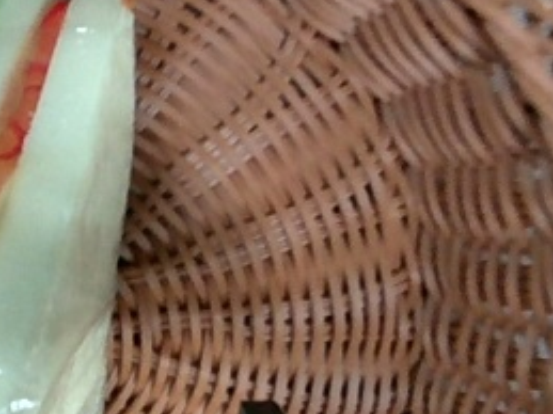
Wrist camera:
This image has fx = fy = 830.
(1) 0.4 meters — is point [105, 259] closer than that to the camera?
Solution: Yes
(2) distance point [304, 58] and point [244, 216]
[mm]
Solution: 42 millimeters
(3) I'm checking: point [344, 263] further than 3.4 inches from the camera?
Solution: Yes
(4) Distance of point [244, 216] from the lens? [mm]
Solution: 210 millimeters
